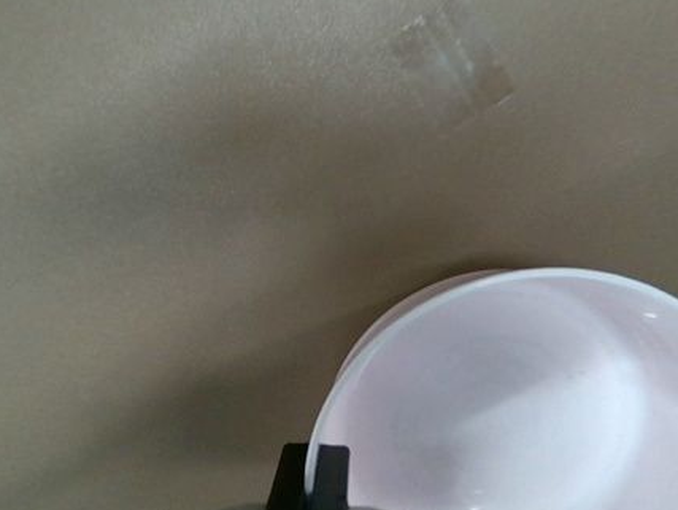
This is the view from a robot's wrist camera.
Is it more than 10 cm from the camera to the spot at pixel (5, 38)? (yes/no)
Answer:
Yes
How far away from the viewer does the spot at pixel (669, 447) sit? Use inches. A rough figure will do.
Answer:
7 in
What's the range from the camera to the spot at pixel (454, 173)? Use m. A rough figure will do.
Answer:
0.16 m
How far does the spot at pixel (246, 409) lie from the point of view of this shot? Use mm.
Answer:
176 mm
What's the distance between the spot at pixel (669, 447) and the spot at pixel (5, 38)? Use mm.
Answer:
204 mm
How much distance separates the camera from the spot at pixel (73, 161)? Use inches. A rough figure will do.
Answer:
6 in
